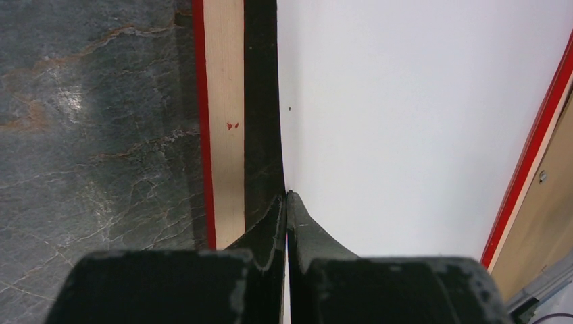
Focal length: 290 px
the spot at pixel [459, 135] camera range (cm)	24.1
the spot at pixel [321, 115] camera range (cm)	17.3
the spot at pixel [321, 35] camera range (cm)	15.3
the spot at pixel [314, 246] camera range (cm)	8.1
